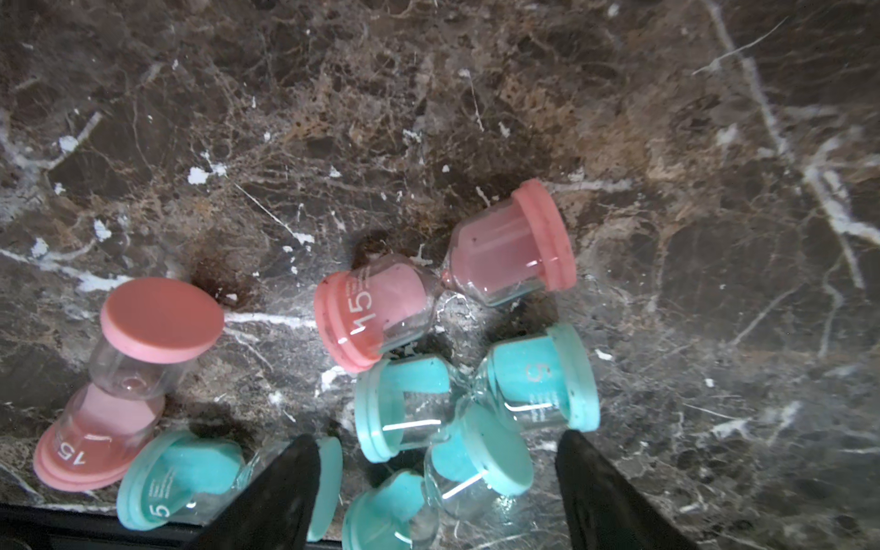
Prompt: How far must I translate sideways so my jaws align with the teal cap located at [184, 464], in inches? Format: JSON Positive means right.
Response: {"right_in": -5.4}

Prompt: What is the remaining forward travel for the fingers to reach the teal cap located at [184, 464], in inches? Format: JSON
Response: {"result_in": 1.6}

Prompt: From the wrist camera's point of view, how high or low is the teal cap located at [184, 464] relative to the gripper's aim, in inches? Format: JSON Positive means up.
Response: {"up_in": -2.9}

